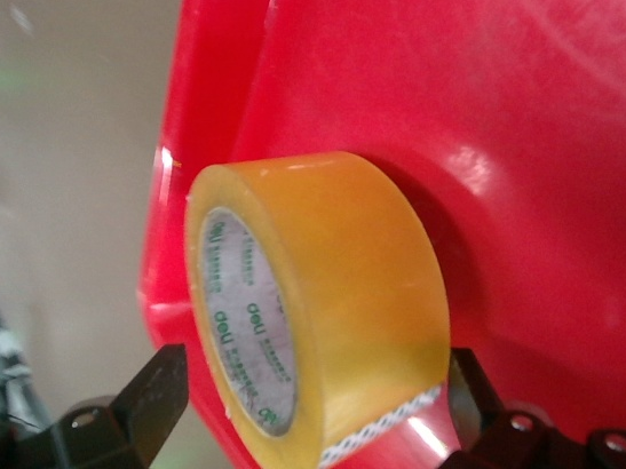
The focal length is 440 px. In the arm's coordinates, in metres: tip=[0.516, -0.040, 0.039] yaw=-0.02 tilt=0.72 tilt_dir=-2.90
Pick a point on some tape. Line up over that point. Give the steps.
Tape: at (318, 288)
Going straight down, the gripper lands at: (377, 317)
Offset right in the image: about 0.024 m (as if seen from straight overhead; perspective puts the point's pixel left of the landing spot)
Offset up in the image: about 0.047 m
Image right, in the arm's axes = (cos(yaw), sin(yaw)) = (cos(-0.02), sin(-0.02)) = (1.000, -0.020)
Image up, in the arm's axes = (-sin(yaw), cos(yaw)) = (0.020, 1.000)
Move = offset right * image right + offset up * image up = 0.024 * (1.000, -0.020) + 0.047 * (0.020, 1.000) = (0.025, 0.047) m
Target = tip + move = (0.516, -0.040) + (0.025, 0.047) = (0.541, 0.007) m
Distance to move = sqrt(0.025^2 + 0.047^2) = 0.053 m
Lined up to begin with (within 0.02 m)? 0.053 >= 0.02, so no
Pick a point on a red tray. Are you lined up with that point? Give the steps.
Red tray: at (516, 65)
Going straight down, the gripper lands at: (377, 317)
Offset right in the image: about 0.049 m
Offset up in the image: about 0.103 m
Image right, in the arm's axes = (cos(yaw), sin(yaw)) = (cos(-0.02), sin(-0.02)) = (1.000, -0.020)
Image up, in the arm's axes = (-sin(yaw), cos(yaw)) = (0.020, 1.000)
Move = offset right * image right + offset up * image up = 0.049 * (1.000, -0.020) + 0.103 * (0.020, 1.000) = (0.051, 0.102) m
Target = tip + move = (0.516, -0.040) + (0.051, 0.102) = (0.567, 0.062) m
Distance to move = sqrt(0.051^2 + 0.102^2) = 0.114 m
Lined up (within 0.02 m)? 0.114 >= 0.02, so no
